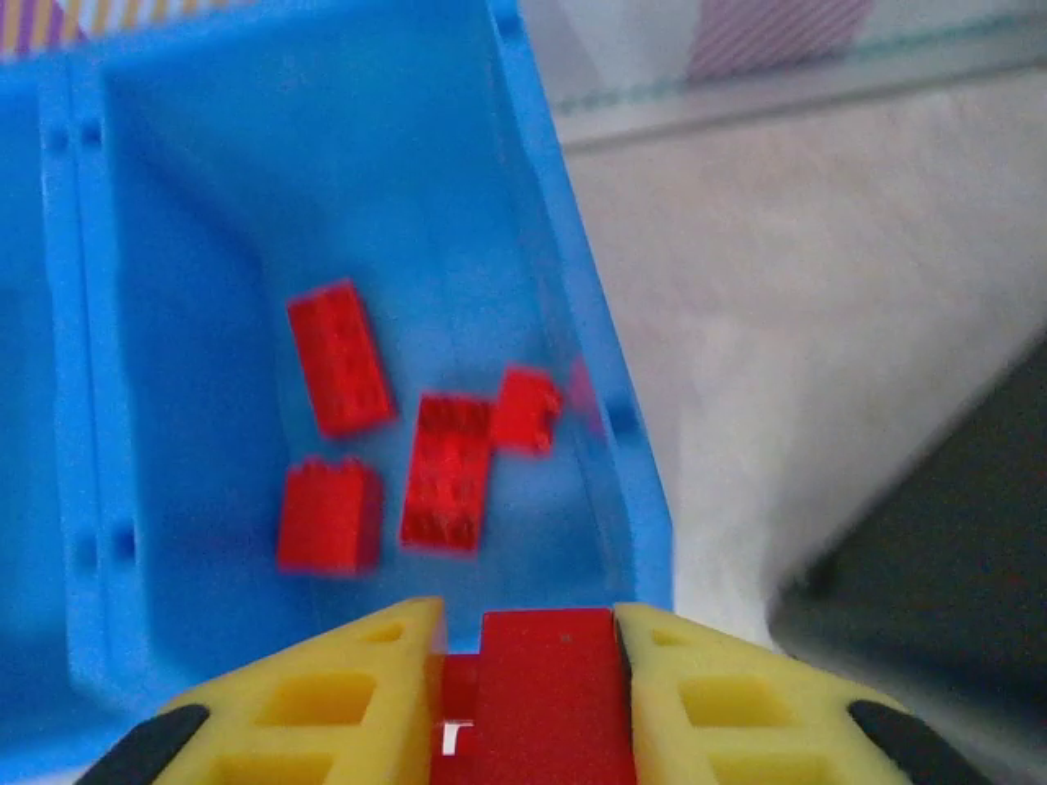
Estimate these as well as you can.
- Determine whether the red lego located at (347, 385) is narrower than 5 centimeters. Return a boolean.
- True
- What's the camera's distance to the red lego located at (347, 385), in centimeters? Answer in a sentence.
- The red lego located at (347, 385) has a depth from the camera of 27.7 centimeters.
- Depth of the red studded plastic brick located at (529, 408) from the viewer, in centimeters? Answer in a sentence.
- Looking through the camera, the red studded plastic brick located at (529, 408) is about 26.0 centimeters away.
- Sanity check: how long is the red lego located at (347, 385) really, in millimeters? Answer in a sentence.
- The longest side of the red lego located at (347, 385) is approximately 67 millimeters.
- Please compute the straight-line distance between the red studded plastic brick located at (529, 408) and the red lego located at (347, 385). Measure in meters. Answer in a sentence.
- The distance from the red studded plastic brick located at (529, 408) to the red lego located at (347, 385) is 0.080 meters.
